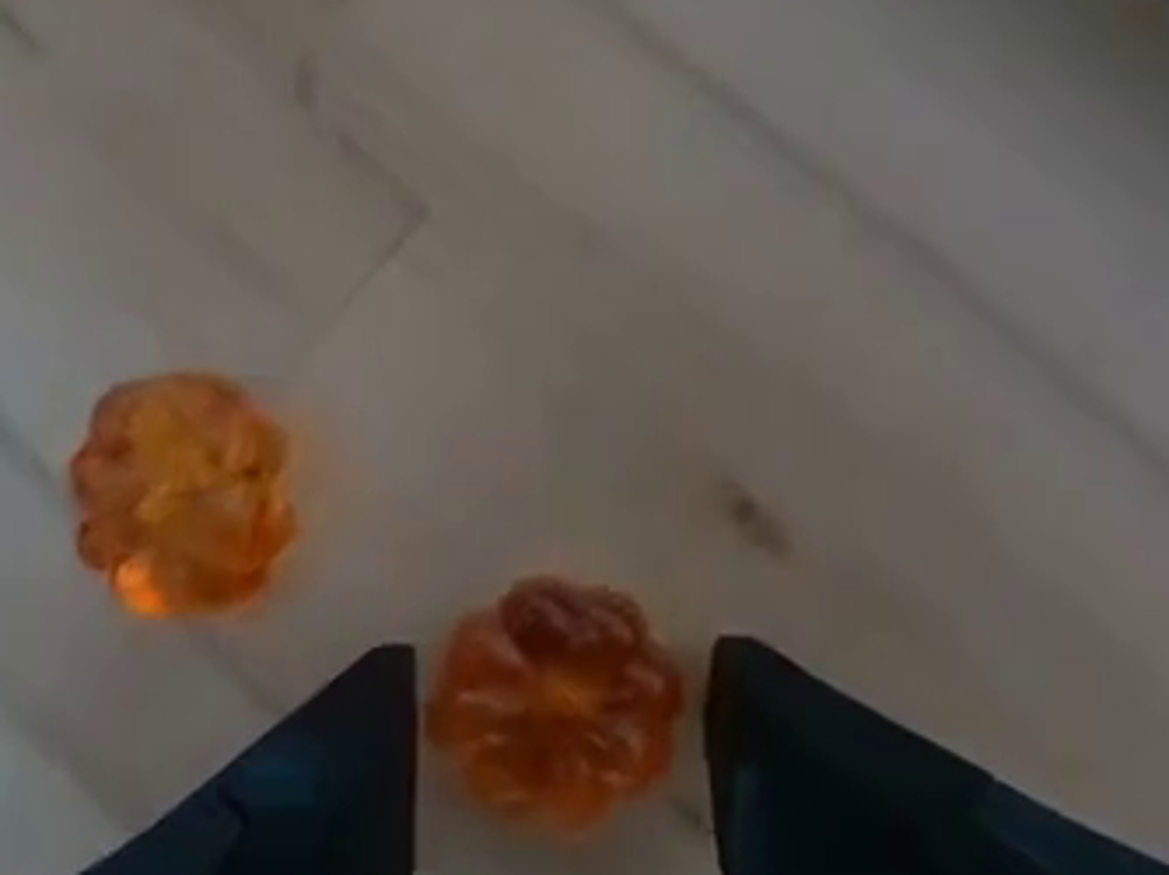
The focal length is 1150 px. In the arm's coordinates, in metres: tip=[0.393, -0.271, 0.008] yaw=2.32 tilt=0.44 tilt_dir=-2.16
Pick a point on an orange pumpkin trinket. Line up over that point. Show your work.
Orange pumpkin trinket: pixel (554, 705)
Where the gripper would land: (558, 694)
Gap right in the picture: about 0.000 m
Gap up in the picture: about -0.001 m
Picture right, in the arm's axes = (cos(yaw), sin(yaw)) = (cos(2.32), sin(2.32)) = (-0.681, 0.732)
Picture up, in the arm's axes = (-sin(yaw), cos(yaw)) = (-0.732, -0.681)
Move = gap right * picture right + gap up * picture up = 0.000 * (-0.681, 0.732) + (-0.001) * (-0.732, -0.681) = (0.001, 0.001) m
Goal = tip + move = (0.393, -0.271) + (0.001, 0.001) = (0.394, -0.270) m
Length of the move = sqrt(0.001^2 + 0.001^2) = 0.001 m
Already lined up (within 0.02 m)? 0.001 < 0.02, so yes
